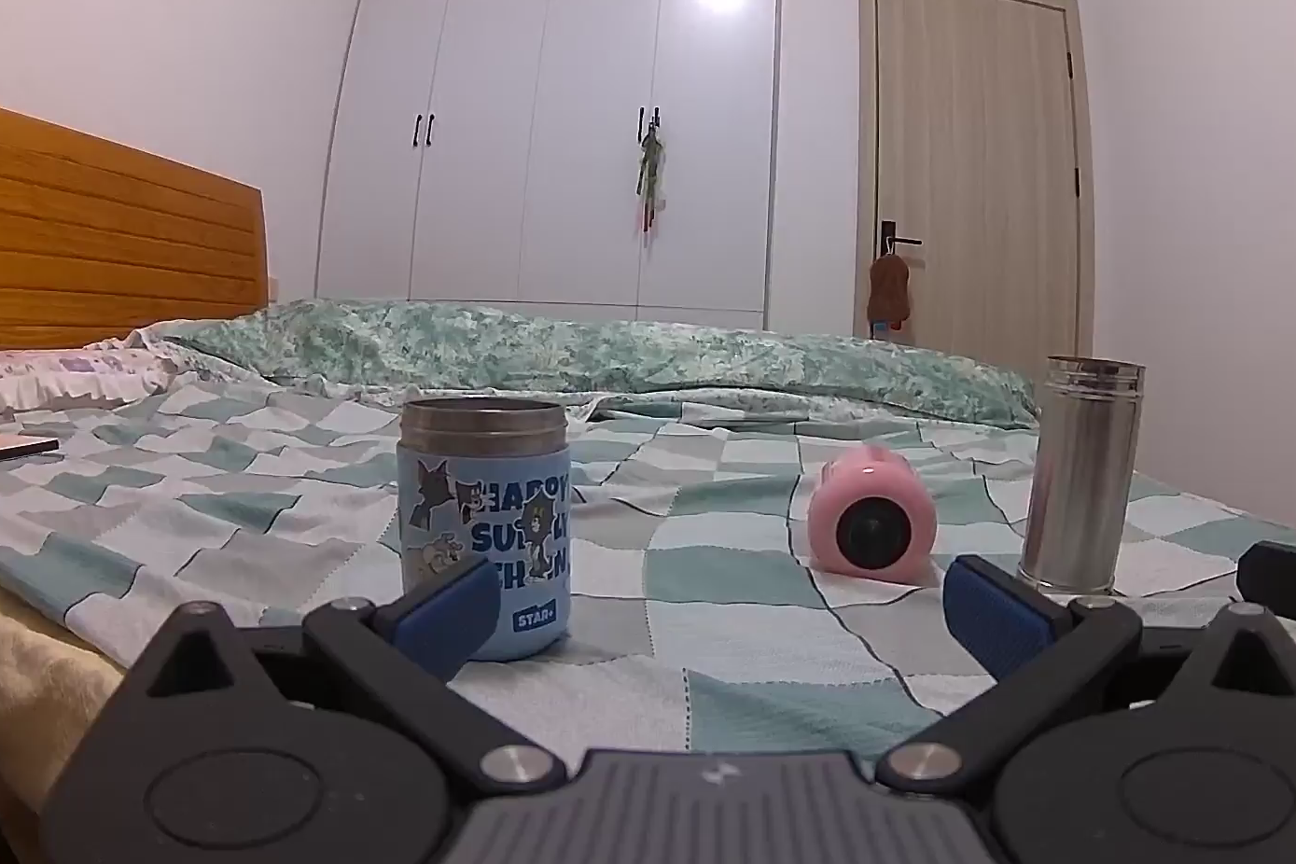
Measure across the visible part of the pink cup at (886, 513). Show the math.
Actual size ≈ 7.7 cm
Edges: (810, 503), (936, 521)
Apparent size = √((936 - 810)² + (521 - 503)²) = 127 px
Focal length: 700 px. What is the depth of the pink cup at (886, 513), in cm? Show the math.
Distance = focal length · actual size / apparent size = 700 · 7.7 / 127 = 42.4 cm
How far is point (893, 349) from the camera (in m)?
1.29
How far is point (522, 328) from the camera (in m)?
1.30
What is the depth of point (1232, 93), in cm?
144.7
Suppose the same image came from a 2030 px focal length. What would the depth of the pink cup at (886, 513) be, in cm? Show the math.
Distance = focal length · actual size / apparent size = 2030 · 7.7 / 127 = 123.1 cm
